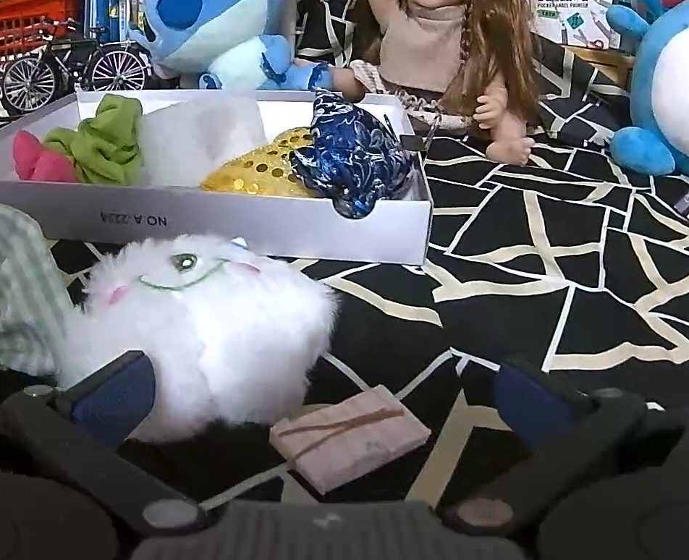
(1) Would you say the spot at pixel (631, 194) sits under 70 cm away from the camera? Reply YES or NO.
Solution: YES
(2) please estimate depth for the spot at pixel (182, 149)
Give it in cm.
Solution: 29.8 cm
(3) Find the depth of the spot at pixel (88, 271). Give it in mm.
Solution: 247 mm
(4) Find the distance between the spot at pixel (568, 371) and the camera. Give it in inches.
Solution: 8.0 in
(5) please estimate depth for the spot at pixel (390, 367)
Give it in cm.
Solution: 20.5 cm
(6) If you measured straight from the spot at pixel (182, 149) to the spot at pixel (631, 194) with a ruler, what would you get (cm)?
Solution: 31.0 cm
